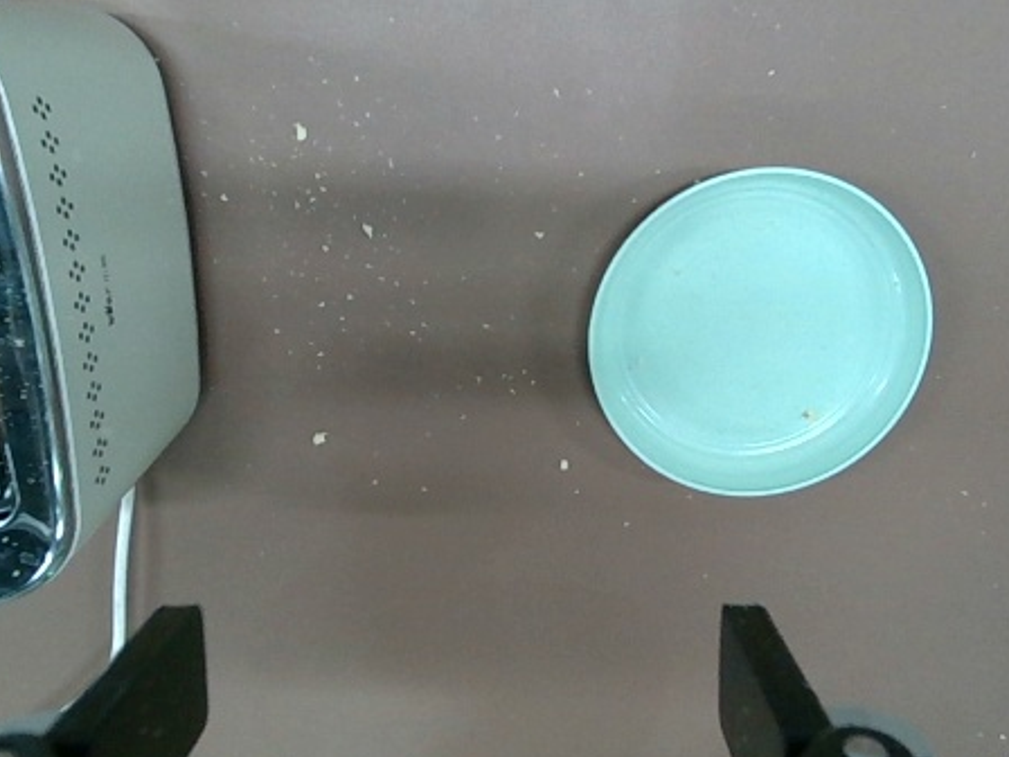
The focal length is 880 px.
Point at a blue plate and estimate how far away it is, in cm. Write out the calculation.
Location: (762, 327)
Opposite edges: (591, 332), (931, 332)
Span in the image = 931 - 591 = 340 px
Physical span ~ 19.9 cm
Distance = focal length * physical span / span in the image = 880 * 19.9 / 340 = 51.5 cm
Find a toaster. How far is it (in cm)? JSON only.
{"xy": [21, 109], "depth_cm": 32.3}
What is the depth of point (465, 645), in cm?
57.9
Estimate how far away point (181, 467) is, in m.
0.54
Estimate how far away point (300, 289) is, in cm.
50.9
